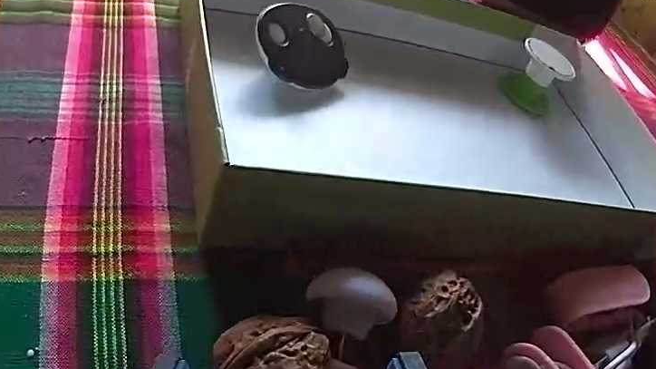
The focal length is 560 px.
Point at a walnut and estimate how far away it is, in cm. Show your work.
Location: (273, 362)
Endpoints: (214, 365), (329, 365)
Span in the image = 329 - 214 = 115 px
Actual span ≈ 2.8 cm
Depth = focal length * actual span / span in the image = 560 * 2.8 / 115 = 13.6 cm
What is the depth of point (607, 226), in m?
0.199
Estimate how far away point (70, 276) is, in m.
0.150
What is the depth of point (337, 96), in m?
0.238
